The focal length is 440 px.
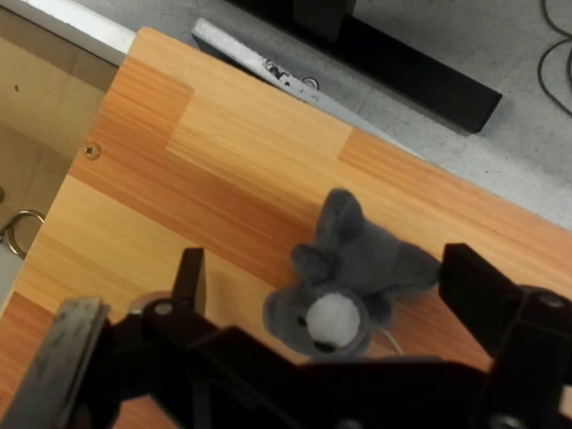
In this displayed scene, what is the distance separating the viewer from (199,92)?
200 mm

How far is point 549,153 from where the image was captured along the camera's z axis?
30.09 inches

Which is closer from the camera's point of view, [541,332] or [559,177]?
[541,332]

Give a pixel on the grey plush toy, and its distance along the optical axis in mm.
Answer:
[373, 258], 175 mm

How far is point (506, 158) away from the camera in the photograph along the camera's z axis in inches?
30.59

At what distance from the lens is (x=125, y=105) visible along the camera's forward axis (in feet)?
0.662

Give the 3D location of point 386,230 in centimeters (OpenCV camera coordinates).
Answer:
(4.1, 0.7, 18.4)

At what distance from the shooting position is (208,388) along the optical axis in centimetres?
9.3

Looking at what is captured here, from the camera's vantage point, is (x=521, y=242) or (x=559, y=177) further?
(x=559, y=177)

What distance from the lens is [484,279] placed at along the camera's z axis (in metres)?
0.139

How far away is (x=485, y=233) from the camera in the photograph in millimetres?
194

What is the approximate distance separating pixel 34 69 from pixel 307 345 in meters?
0.277

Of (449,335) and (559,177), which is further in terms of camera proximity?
(559,177)

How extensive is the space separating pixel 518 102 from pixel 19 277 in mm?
795

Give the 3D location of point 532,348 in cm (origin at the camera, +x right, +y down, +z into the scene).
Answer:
(5.1, 2.8, 9.4)

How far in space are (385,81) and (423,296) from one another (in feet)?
2.216

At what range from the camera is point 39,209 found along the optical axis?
312 millimetres

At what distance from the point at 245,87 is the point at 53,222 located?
112 mm
